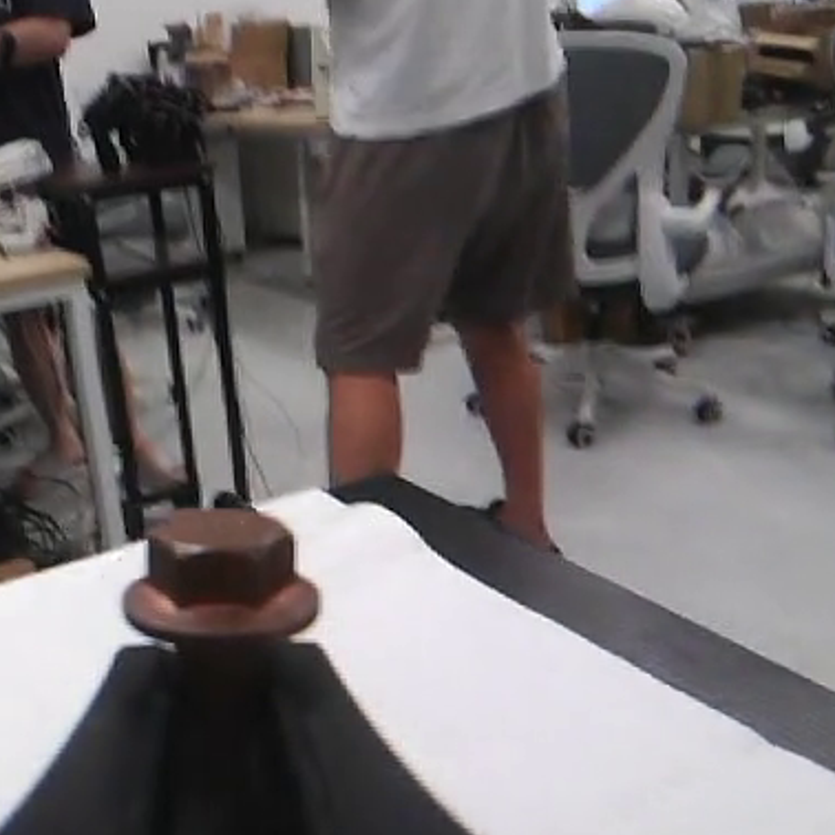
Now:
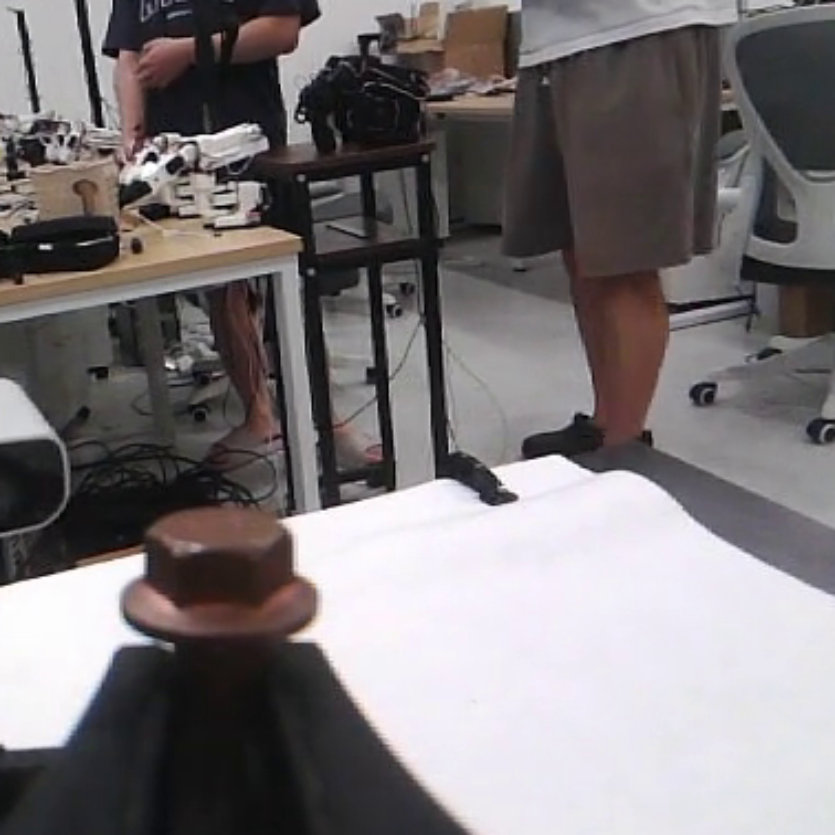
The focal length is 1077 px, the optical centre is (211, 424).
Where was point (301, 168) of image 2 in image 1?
[86, 188]
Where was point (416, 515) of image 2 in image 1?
hidden
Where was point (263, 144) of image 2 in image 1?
[46, 164]
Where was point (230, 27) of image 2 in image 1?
[14, 45]
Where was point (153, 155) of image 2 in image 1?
out of view
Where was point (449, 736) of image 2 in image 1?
hidden
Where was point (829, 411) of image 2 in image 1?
[584, 417]
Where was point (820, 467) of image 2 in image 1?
[580, 469]
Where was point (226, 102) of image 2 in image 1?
[7, 114]
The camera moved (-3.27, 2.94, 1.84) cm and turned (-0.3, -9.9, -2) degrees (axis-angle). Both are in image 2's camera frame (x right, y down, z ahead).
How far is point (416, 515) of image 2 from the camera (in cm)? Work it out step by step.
Match in image 1: hidden, so can't triangulate
Estimated depth ~ 76.6 cm
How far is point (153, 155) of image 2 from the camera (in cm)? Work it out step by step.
Match in image 1: out of view, so can't triangulate
Estimated depth ~ 224.1 cm
